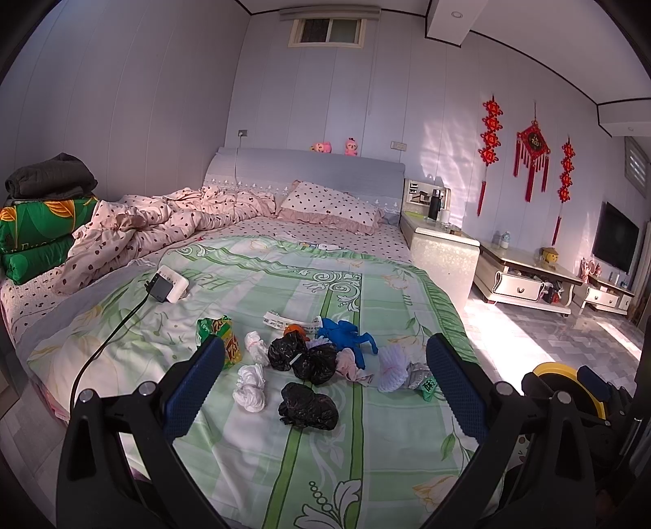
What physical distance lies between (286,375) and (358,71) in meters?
2.820

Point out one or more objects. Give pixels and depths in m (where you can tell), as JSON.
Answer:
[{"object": "green floral bedspread", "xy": [285, 456], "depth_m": 0.244}, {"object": "blue glove", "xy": [344, 332], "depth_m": 0.510}, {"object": "charger", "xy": [165, 287], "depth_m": 0.572}, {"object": "green snack wrapper", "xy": [220, 334]}, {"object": "printed paper strip", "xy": [281, 322], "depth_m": 0.534}]

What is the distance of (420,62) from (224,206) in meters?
2.487

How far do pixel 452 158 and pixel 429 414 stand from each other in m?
2.558

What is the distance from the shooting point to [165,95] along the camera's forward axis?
141.6 cm

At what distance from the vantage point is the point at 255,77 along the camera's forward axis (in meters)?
2.243

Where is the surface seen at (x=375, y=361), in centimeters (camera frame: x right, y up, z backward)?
(9.7, -19.4, -46.7)

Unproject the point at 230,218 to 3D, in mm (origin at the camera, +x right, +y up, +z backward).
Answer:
(-641, 305, -1560)

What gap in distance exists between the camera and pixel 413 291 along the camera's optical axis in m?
0.761

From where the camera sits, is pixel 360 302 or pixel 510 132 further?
pixel 510 132

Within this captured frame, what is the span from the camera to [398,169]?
2193mm

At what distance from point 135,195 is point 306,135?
5.832 feet

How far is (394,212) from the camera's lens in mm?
2100

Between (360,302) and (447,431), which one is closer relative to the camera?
(447,431)

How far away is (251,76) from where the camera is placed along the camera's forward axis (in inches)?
88.33

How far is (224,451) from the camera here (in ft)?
0.764

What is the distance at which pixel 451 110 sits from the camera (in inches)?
79.15

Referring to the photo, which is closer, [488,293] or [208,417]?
[208,417]
